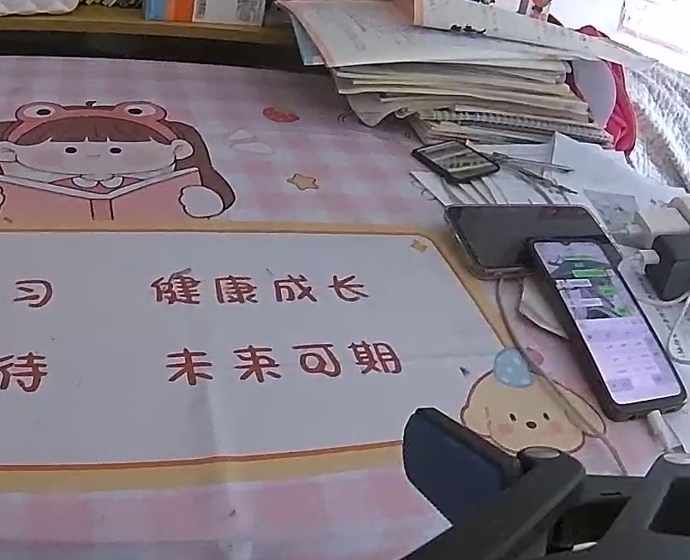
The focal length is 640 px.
### Could you figure out which of pixel x=331, y=458 and pixel x=92, y=478 is farther away?
Pixel x=331, y=458

### At which pixel can you see the mat, and how far away, in cm? Answer "can't see it" if you can't see it.
x=132, y=345, 33.0 cm

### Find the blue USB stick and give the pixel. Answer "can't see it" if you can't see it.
can't see it

